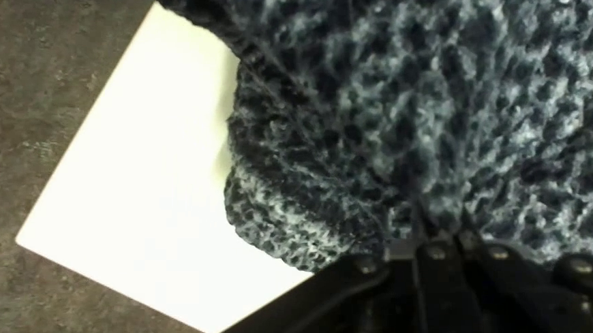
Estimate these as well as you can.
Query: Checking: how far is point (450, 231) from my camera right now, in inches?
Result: 5.4 in
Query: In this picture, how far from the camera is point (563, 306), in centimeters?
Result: 9.3 cm
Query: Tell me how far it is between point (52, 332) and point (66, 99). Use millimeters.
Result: 577 mm
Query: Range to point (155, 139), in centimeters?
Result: 33.9 cm
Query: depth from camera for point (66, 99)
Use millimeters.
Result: 1102 mm
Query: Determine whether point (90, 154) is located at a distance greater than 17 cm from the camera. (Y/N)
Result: Y
